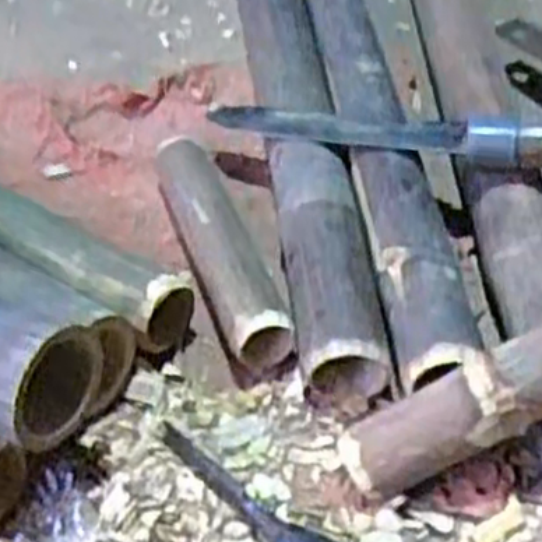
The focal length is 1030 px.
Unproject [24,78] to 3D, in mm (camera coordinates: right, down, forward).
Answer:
(-233, -181, 960)

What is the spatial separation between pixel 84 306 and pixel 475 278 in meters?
0.284

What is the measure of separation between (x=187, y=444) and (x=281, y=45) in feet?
1.255

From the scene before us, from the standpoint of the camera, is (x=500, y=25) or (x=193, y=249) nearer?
(x=193, y=249)

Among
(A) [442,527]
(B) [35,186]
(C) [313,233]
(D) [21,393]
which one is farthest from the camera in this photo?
(B) [35,186]

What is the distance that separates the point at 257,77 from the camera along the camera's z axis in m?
0.903

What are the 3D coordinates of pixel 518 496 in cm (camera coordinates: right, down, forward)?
(14.9, 13.6, 63.9)

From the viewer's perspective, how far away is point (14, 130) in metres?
0.908

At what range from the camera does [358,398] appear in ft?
2.237

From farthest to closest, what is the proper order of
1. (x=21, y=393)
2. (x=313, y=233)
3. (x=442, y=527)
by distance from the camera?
(x=313, y=233)
(x=442, y=527)
(x=21, y=393)

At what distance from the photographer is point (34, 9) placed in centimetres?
106.0

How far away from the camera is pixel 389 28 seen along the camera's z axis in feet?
3.188

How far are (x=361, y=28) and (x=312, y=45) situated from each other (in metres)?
0.067

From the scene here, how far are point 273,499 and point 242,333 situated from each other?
0.108 meters

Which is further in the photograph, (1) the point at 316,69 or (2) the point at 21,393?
(1) the point at 316,69

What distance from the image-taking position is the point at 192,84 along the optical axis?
3.084 ft

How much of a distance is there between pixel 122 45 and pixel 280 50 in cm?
21.0

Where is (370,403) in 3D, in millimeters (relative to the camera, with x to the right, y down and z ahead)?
(65, 86, 683)

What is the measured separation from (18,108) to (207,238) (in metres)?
0.292

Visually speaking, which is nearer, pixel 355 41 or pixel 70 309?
pixel 70 309

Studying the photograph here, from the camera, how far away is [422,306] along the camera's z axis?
660 millimetres

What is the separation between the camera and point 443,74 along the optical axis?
85.3 cm

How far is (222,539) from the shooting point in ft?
2.046
